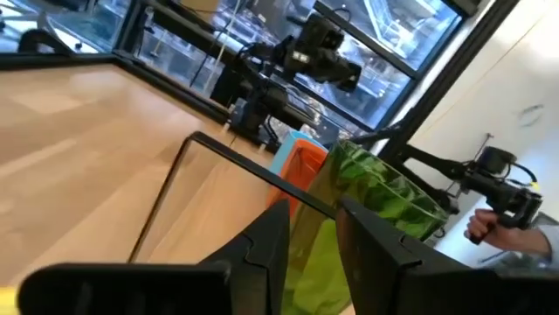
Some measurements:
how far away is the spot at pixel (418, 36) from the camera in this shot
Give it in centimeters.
213.1 centimeters
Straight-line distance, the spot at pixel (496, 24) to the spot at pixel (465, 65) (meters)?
0.095 meters
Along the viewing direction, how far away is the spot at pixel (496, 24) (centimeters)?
60.5 centimeters
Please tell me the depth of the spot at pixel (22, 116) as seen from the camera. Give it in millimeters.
336 millimeters
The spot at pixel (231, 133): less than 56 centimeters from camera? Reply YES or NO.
NO
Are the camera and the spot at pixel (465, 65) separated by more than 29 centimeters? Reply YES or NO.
YES
